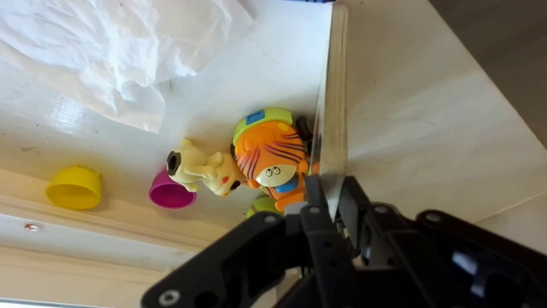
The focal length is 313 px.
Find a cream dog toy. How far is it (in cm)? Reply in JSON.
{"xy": [209, 169], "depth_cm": 35.6}
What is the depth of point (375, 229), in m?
0.115
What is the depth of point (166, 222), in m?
0.498
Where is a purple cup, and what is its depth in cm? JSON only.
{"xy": [171, 193], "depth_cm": 42.1}
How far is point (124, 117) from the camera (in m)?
0.326
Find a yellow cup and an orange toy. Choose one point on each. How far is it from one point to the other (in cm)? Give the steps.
Yellow cup: at (74, 188), depth: about 40.1 cm
Orange toy: at (273, 150), depth: about 33.2 cm
Offset in the image plane: about 25.9 cm
Depth offset = 40.1 - 33.2 = 6.9 cm
Straight-line distance = sqrt(offset in the image plane^2 + depth offset^2) = sqrt(25.9^2 + 6.9^2) = 26.8 cm
